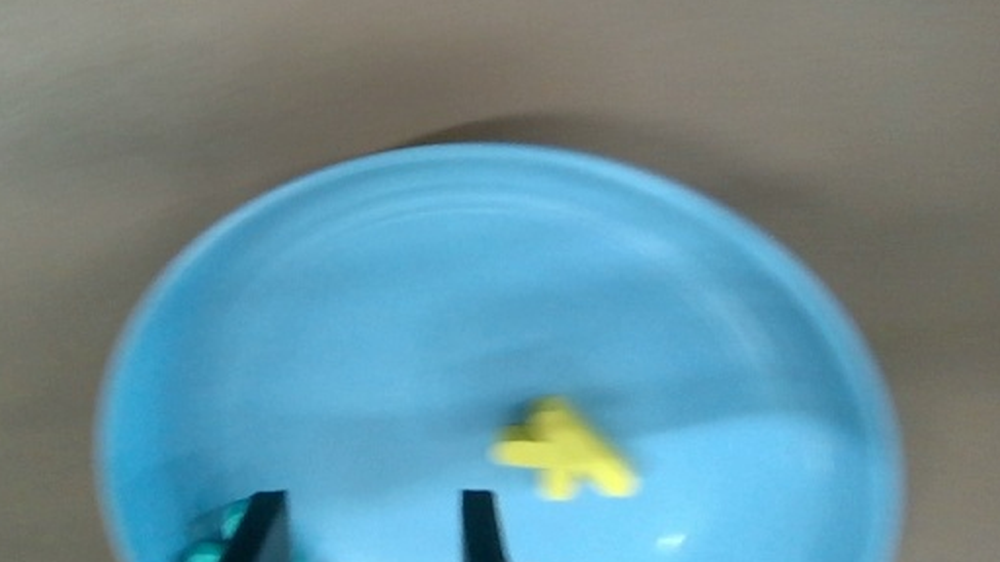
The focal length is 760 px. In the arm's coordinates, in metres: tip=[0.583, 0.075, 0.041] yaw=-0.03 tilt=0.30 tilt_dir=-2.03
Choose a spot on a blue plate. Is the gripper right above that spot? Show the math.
Blue plate: pixel (379, 278)
Where the gripper would land: (404, 418)
Offset right in the picture ≈ -0.004 m
Offset up in the picture ≈ 0.042 m
Picture right, in the arm's axes = (cos(yaw), sin(yaw)) = (cos(-0.03), sin(-0.03)) = (1.000, -0.030)
Picture up, in the arm's axes = (-sin(yaw), cos(yaw)) = (0.030, 1.000)
Move = offset right × picture right + offset up × picture up = -0.004 × (1.000, -0.030) + 0.042 × (0.030, 1.000) = (-0.003, 0.042) m
Target = tip + move = (0.583, 0.075) + (-0.003, 0.042) = (0.580, 0.117) m
Length of the move = √((-0.003)² + 0.042²) = 0.042 m
Lined up (within 0.02 m)? 0.042 ≥ 0.02, so no
